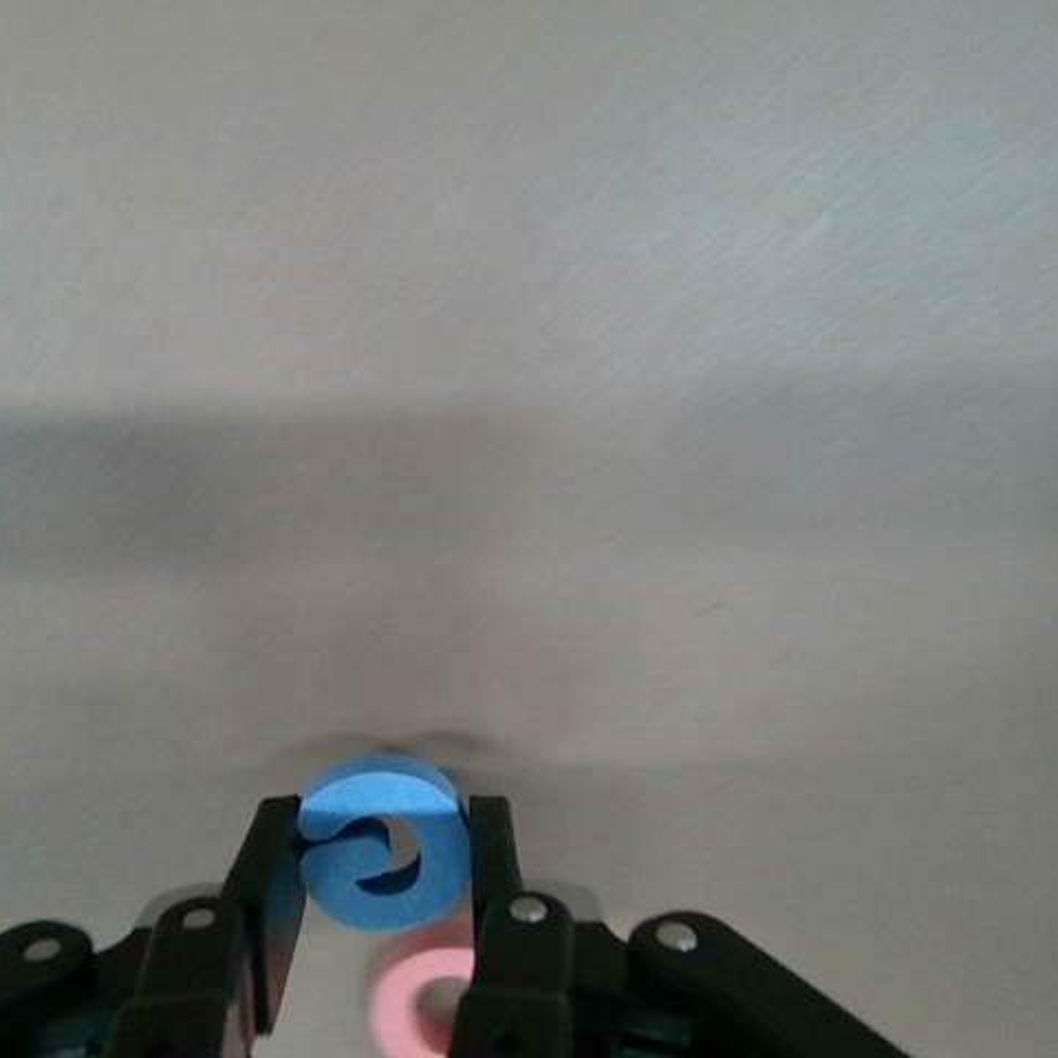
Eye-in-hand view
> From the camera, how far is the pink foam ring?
about 17cm
